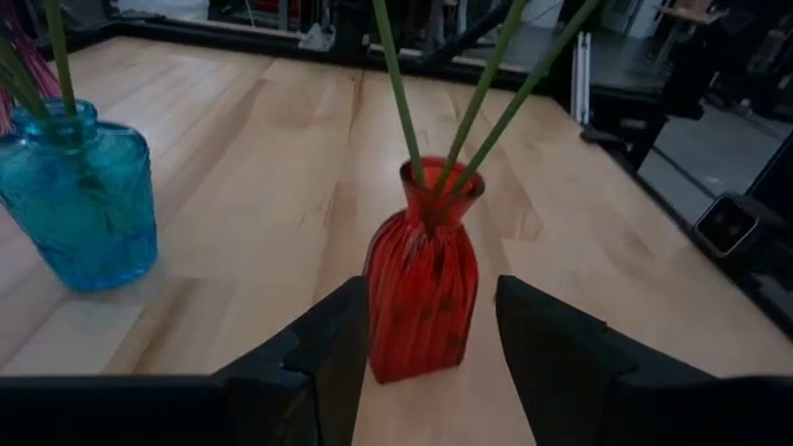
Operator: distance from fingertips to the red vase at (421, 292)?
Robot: ~6.7 cm.
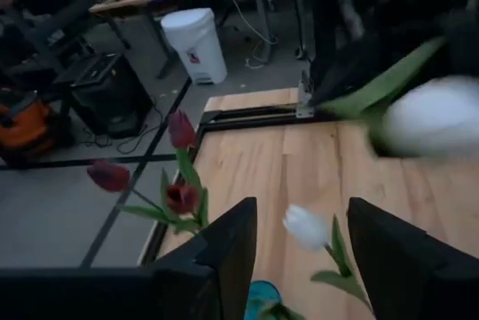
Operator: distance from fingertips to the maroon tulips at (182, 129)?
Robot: ~28.7 cm.
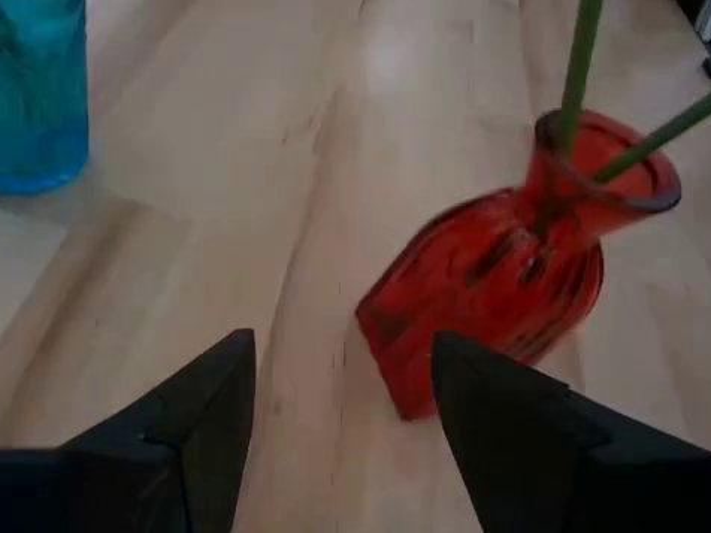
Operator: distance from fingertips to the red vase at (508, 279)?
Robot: ~5.5 cm.
